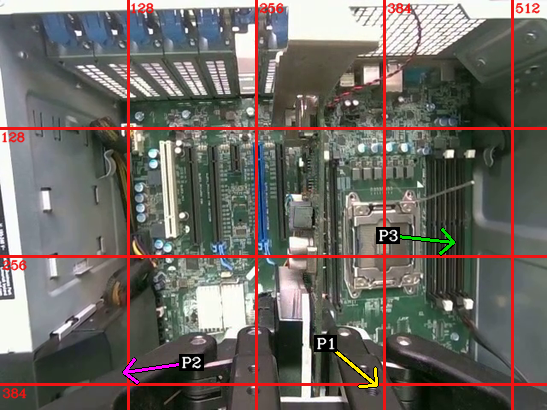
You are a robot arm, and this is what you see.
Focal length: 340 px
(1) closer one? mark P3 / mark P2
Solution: mark P2
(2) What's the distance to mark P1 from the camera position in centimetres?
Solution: 7.7
